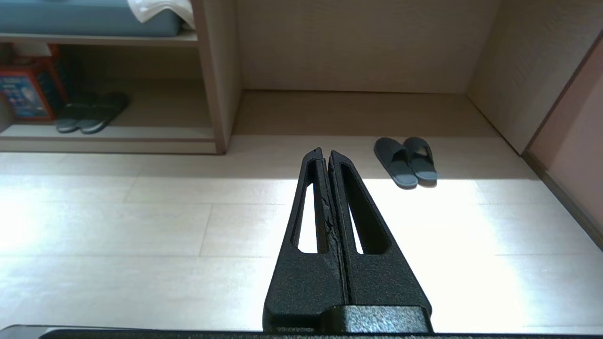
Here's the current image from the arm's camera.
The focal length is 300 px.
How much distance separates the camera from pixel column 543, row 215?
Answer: Roughly 982 mm
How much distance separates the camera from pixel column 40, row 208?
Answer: Roughly 946 mm
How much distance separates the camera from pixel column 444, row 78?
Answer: Roughly 1528 mm
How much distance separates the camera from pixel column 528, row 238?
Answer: Roughly 914 mm
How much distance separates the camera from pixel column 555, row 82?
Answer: Roughly 1035 mm
